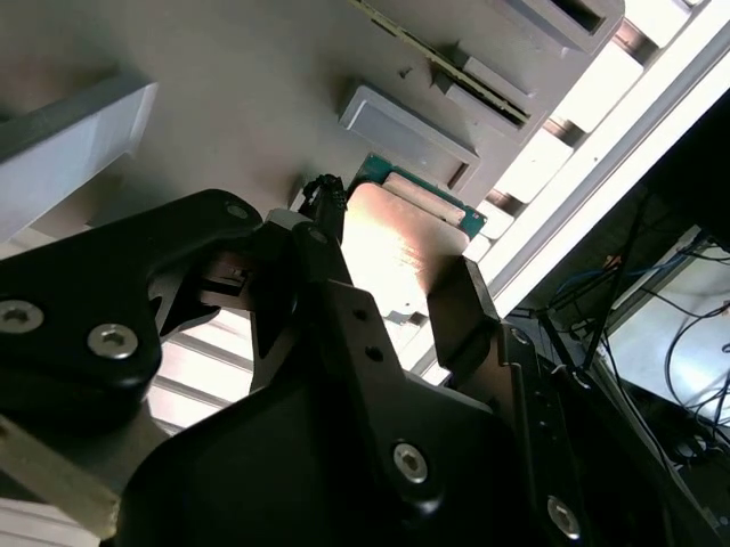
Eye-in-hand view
Could you check which is nearer to the camera, the spot at 538,490 or the spot at 431,181?
The spot at 538,490.
If you stretched a string from the spot at 431,181 straight to the spot at 253,62, how long would it be (cm)?
Approximately 8.4 cm.
How far away does the spot at 259,188 sit from the point where this was shot (cm)?
Approximately 20.0 cm.
Looking at this photo, what's the depth of the spot at 253,62 (cm)?
Approximately 17.1 cm.
Say the depth of the spot at 715,267. Answer in cm.
Approximately 106.9 cm.
